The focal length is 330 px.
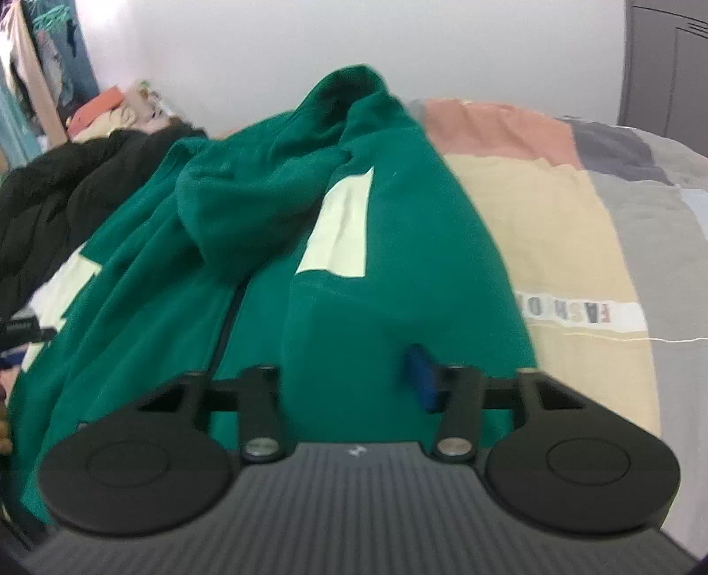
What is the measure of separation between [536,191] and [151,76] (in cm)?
193.1

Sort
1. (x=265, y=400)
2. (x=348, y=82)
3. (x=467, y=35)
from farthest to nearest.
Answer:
(x=467, y=35) > (x=348, y=82) > (x=265, y=400)

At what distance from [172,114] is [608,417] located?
1.936 m

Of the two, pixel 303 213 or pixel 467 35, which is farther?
pixel 467 35

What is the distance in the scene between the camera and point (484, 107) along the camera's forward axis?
1.364ft

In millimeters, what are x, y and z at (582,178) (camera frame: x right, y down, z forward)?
(264, -115, 313)

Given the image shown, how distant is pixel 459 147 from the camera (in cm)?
40.4

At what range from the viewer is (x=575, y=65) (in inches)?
39.16

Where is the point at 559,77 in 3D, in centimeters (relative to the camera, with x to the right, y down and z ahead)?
(88.9, -87.8, 106.5)

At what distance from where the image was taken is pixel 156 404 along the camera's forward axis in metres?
0.068

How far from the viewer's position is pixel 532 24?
92.9cm

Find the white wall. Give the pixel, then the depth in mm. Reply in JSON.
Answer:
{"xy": [310, 44], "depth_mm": 1181}

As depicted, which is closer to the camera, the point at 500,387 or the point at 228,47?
the point at 500,387

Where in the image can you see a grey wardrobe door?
(668, 67)

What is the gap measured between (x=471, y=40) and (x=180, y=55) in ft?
4.564

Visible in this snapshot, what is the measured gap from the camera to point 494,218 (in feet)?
0.968

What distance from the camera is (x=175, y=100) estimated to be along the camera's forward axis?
1404 millimetres

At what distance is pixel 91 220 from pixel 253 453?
61.3 cm

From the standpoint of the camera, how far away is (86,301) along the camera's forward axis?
0.261 m
